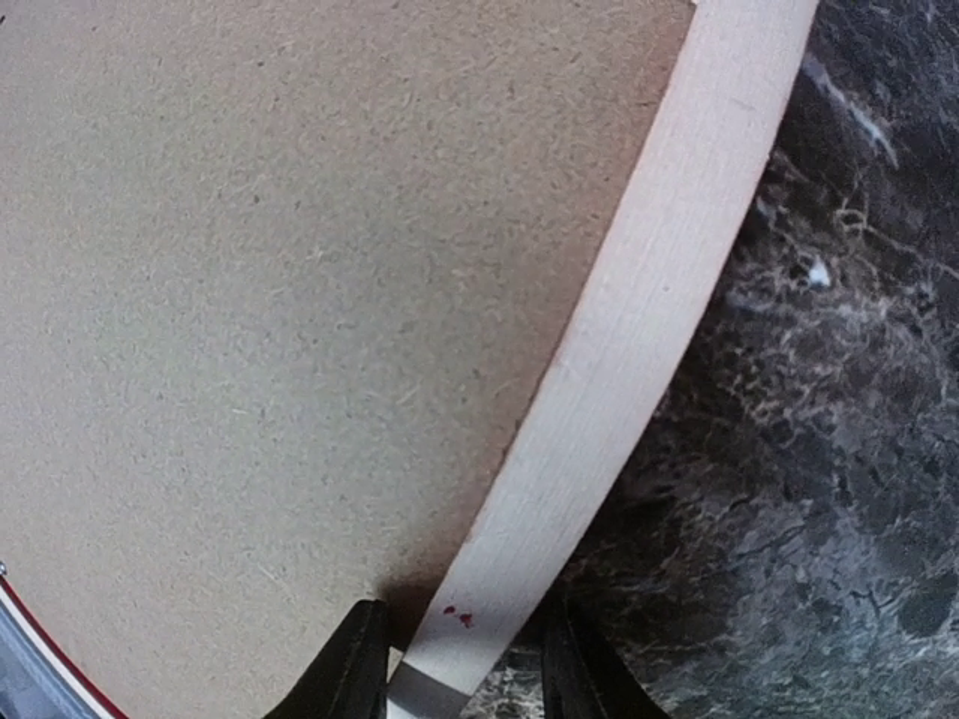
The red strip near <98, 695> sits 202 mm from the gripper's fingertips.
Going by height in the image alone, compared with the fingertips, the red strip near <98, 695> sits lower.
